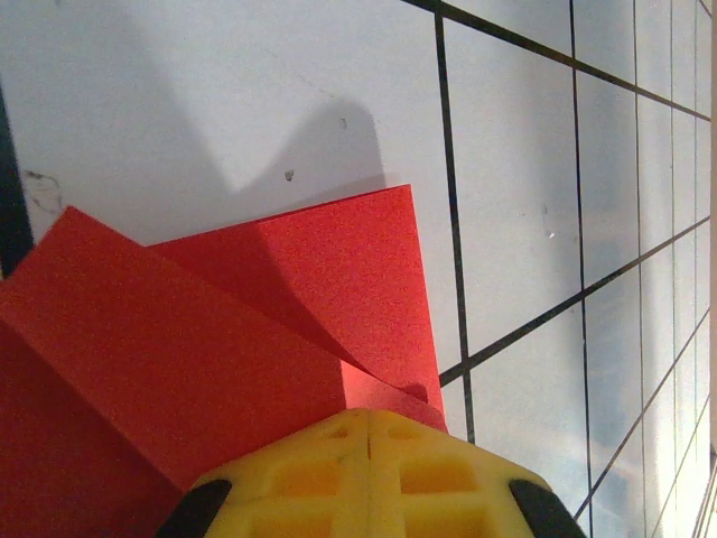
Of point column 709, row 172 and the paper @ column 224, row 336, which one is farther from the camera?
point column 709, row 172
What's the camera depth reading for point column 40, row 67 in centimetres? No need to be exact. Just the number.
6
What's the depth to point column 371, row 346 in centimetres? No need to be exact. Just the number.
10
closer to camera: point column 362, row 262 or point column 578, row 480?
point column 362, row 262
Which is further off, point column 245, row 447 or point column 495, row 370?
point column 495, row 370
